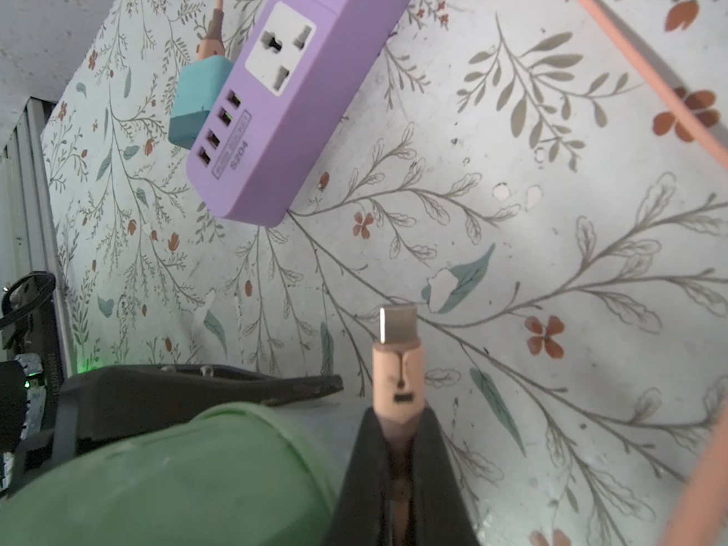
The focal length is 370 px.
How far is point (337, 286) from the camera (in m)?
0.175
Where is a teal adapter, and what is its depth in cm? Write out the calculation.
Location: (202, 78)
Edge pixels: (170, 142), (213, 55)
Apparent span = √((213 − 170)² + (142 − 55)²) = 97 px
Physical span ≈ 5.3 cm
Depth = focal length × physical span / apparent span = 370 × 5.3 / 97 = 20.2 cm
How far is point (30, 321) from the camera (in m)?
0.316
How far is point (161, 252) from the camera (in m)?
0.251
